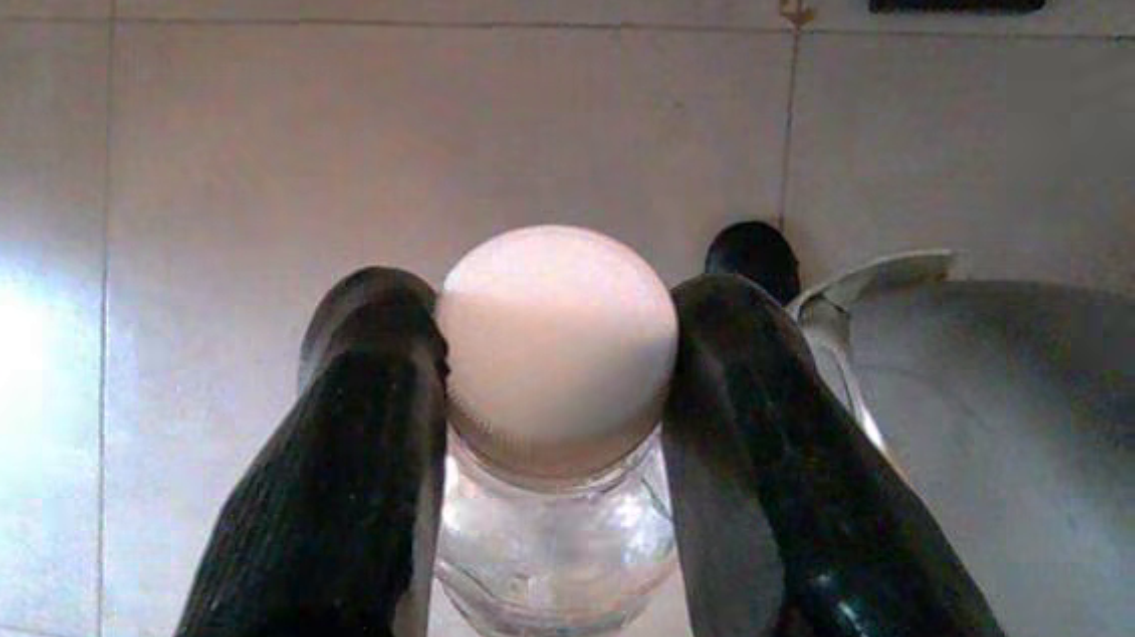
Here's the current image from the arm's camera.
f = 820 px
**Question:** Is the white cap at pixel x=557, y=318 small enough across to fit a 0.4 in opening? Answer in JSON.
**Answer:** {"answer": false}

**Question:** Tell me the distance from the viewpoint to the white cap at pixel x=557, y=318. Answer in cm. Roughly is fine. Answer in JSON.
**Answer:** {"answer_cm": 9}

